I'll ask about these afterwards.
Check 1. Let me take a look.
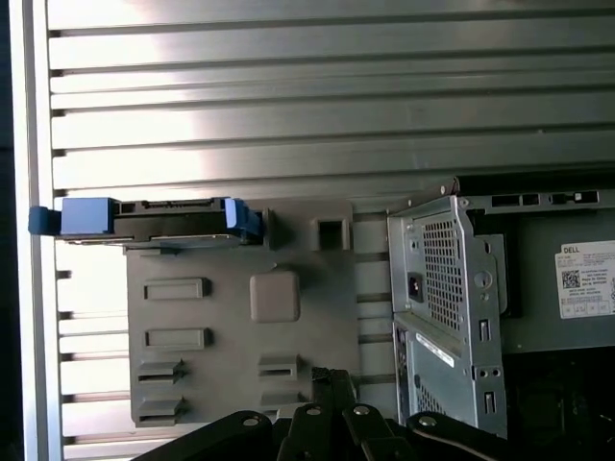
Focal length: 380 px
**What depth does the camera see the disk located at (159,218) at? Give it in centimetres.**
Approx. 21.5 centimeters.

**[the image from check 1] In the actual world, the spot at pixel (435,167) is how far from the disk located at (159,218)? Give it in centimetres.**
Approx. 27.2 centimeters.

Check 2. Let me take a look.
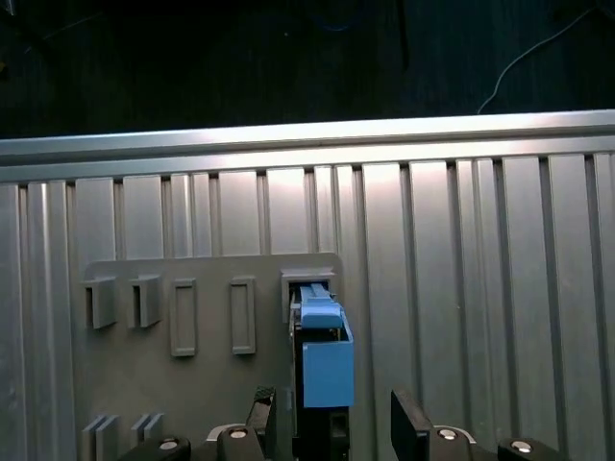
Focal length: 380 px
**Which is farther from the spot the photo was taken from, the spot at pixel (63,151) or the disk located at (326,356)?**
The spot at pixel (63,151).

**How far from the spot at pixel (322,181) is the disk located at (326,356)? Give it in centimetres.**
Approx. 18.5 centimeters.

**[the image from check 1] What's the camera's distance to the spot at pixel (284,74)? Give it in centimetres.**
Approx. 37.6 centimeters.

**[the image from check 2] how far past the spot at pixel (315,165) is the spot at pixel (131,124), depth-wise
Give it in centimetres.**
Approx. 80.1 centimeters.

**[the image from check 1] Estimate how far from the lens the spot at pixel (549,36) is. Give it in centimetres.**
Approx. 38.4 centimeters.

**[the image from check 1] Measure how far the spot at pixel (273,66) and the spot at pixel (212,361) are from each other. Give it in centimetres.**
Approx. 29.3 centimeters.

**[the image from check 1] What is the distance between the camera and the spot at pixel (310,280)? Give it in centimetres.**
Approx. 36.4 centimeters.

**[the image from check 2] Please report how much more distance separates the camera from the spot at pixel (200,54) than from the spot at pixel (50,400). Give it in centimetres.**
Approx. 82.0 centimeters.

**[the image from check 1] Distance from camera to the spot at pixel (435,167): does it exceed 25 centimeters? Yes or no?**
Yes.

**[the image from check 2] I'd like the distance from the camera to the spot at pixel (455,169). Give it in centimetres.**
Approx. 32.1 centimeters.

